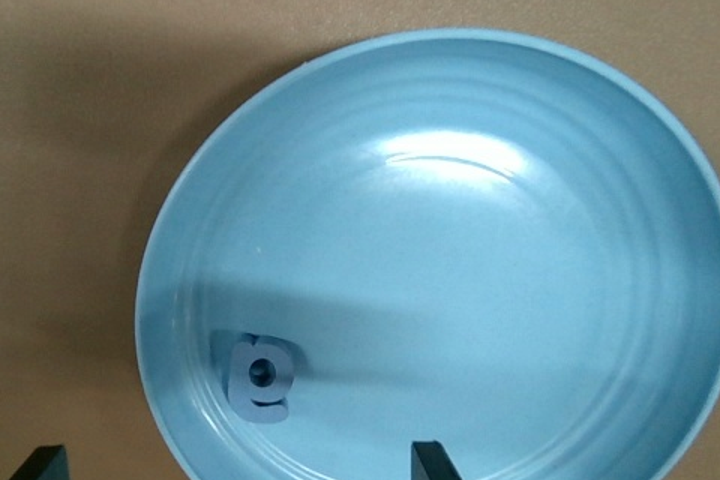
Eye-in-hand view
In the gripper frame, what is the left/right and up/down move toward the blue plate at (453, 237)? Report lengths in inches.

You'd move 2.8in to the right and 2.2in up.

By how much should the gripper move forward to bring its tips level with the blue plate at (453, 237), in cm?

Around 4.3cm forward.

